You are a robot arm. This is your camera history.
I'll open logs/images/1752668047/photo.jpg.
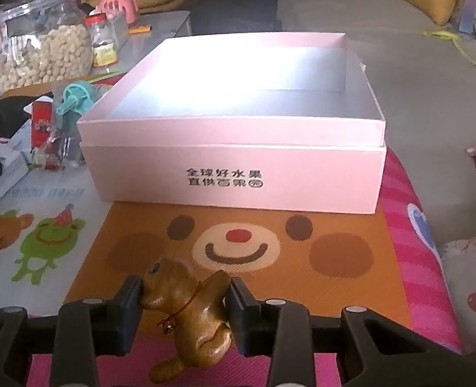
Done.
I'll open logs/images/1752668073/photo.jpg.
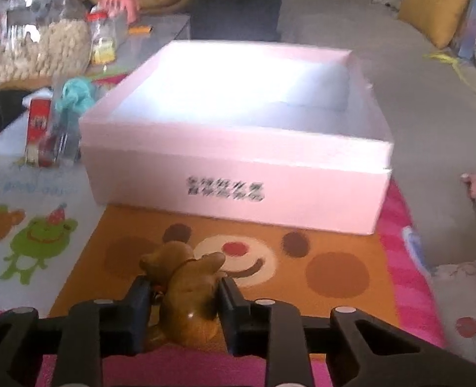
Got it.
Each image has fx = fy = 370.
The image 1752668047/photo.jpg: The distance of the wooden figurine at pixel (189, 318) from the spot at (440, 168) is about 15.5 in.
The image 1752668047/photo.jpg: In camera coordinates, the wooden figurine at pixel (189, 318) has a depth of 4.7 in.
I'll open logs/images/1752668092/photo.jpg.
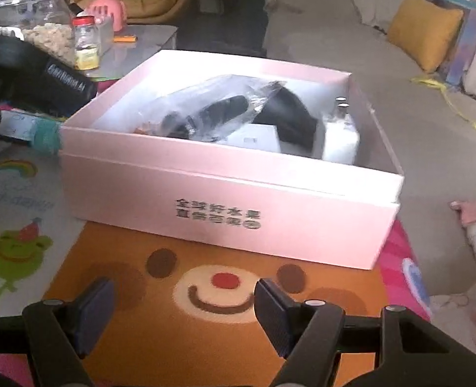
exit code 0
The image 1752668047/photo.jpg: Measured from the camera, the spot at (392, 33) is 35.2 in away.
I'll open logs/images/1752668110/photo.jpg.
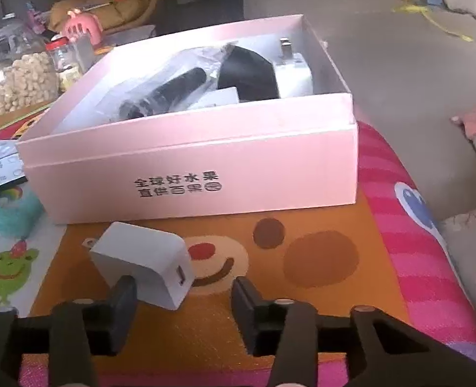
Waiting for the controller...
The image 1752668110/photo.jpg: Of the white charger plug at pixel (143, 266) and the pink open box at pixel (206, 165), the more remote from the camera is the pink open box.
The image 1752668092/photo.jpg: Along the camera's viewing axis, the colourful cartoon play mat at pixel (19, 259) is 7.6 in out.
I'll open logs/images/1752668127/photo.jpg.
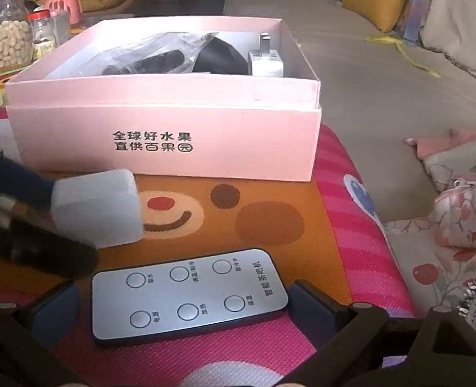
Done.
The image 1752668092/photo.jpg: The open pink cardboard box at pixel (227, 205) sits 8.1 in from the camera.
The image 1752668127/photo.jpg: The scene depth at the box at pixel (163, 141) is 8.6 in.
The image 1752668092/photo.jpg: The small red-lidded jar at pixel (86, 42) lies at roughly 33.7 in from the camera.
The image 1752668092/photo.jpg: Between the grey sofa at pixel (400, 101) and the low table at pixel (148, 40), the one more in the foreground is the grey sofa.
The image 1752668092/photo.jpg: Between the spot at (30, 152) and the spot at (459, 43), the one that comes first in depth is the spot at (30, 152).
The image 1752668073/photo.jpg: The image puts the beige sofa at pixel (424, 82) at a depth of 28.3 in.
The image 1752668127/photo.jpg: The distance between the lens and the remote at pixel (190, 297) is 6.0 in.
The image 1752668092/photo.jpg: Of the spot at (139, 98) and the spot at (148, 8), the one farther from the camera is the spot at (148, 8).
